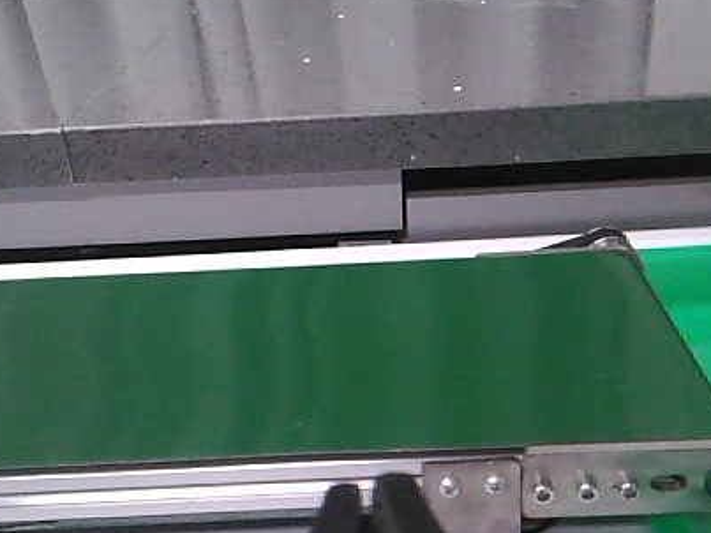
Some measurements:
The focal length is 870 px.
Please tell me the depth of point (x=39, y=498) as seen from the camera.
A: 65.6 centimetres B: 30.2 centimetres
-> B
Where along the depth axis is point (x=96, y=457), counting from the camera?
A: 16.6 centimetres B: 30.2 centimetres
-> B
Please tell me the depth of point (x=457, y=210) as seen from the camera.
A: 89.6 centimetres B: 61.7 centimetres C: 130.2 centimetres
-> B
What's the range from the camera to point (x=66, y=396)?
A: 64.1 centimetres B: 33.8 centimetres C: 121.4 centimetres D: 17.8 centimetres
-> B
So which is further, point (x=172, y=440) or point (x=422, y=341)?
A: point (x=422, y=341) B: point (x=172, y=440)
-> A
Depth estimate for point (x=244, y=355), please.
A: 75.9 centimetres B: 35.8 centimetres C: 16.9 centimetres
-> B
